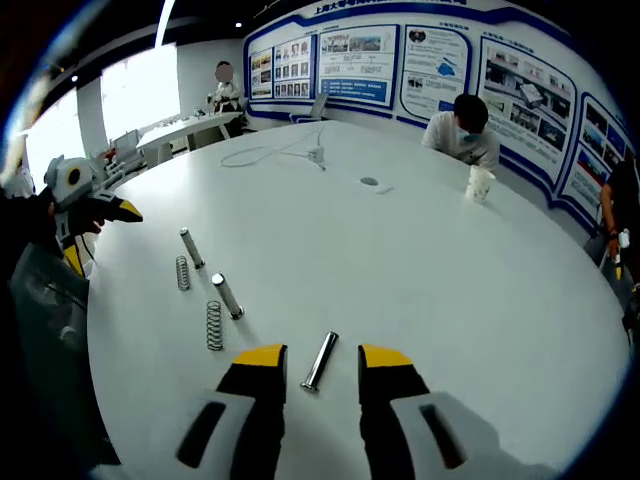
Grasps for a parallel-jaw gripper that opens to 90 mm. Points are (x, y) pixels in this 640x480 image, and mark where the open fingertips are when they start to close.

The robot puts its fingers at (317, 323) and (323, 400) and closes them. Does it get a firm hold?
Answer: No

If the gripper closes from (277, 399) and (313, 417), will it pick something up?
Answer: No

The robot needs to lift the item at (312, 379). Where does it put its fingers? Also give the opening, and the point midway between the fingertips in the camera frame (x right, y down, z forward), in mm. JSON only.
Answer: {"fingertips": [[305, 353], [339, 368]], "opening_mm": 34, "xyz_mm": [-1, 102, 167]}

